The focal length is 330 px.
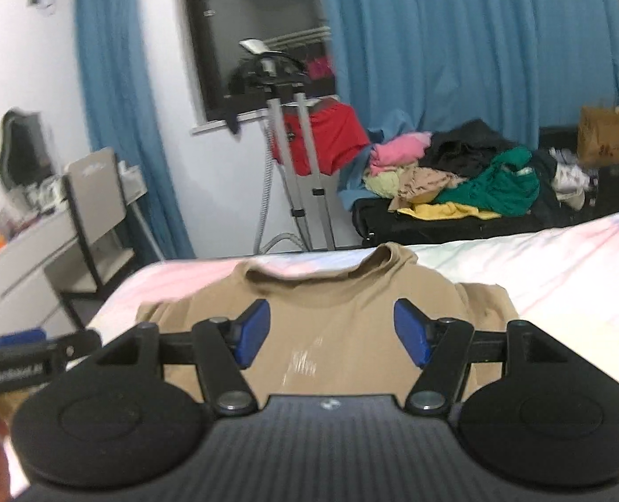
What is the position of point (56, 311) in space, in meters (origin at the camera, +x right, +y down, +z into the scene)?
(-1.022, 0.262, 1.023)

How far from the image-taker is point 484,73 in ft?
3.84

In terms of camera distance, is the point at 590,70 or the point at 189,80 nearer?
the point at 590,70

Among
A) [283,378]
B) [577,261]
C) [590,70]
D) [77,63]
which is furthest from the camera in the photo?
[77,63]

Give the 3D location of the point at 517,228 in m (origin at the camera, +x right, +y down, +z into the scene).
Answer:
(0.643, -0.062, 0.878)

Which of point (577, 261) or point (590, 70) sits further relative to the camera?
point (590, 70)

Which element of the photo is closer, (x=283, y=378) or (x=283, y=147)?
(x=283, y=378)

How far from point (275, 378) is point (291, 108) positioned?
103.6cm

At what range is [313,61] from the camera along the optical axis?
144.8cm

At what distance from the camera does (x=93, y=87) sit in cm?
145.0

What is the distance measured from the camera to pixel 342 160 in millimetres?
1220

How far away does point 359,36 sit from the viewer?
119.0cm

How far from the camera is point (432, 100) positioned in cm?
128.9

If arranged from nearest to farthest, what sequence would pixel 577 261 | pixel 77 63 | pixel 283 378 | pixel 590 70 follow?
pixel 283 378
pixel 577 261
pixel 590 70
pixel 77 63

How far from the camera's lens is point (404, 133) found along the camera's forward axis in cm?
131.8

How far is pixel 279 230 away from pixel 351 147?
726mm

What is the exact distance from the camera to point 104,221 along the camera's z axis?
1.25 meters

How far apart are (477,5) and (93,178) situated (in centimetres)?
182.6

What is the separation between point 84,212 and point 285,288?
1.09 meters

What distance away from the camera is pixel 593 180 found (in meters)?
0.92

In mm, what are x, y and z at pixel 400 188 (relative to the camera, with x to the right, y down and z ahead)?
(325, -222, 1135)

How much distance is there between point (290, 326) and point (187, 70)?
162.2 centimetres

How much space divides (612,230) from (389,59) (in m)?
1.14
